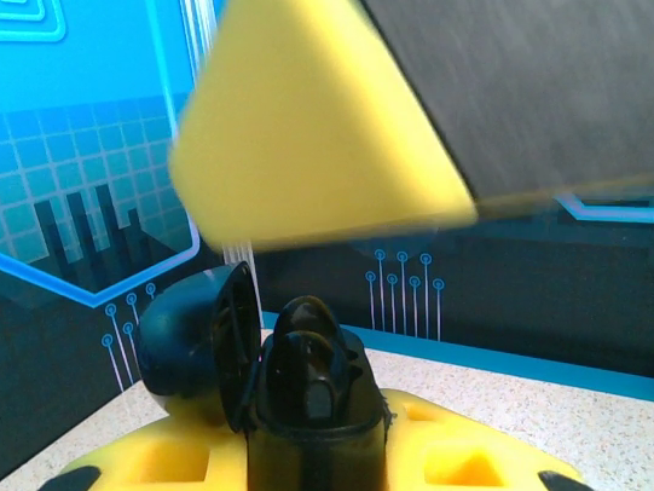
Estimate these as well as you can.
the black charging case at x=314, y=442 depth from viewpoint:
0.060 m
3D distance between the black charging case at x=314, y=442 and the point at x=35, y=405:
0.640 m
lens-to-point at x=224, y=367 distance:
0.068 m
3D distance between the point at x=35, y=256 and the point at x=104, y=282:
0.103 m
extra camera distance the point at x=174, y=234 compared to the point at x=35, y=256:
0.193 m
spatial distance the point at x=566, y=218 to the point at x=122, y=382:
0.649 m
